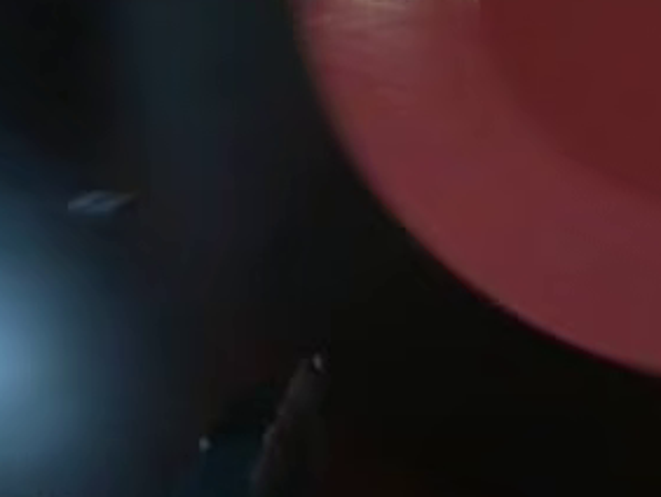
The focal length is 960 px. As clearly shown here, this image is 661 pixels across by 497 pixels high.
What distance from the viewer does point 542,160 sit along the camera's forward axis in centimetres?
21.7

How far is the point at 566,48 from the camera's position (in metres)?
0.221

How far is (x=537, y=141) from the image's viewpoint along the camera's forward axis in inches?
8.65

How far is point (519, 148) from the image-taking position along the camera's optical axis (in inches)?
8.65

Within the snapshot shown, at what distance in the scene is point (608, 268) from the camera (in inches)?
7.81

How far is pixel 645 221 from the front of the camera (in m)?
0.203

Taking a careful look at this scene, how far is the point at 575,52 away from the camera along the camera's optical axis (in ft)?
0.720

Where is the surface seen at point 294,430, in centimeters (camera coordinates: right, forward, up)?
(-0.3, 9.4, -1.8)

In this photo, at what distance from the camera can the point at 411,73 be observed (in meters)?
0.228

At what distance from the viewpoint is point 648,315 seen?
0.189m

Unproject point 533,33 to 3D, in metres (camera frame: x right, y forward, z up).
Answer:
(0.048, 0.225, 0.051)

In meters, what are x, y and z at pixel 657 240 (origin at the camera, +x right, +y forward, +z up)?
(0.070, 0.199, 0.002)
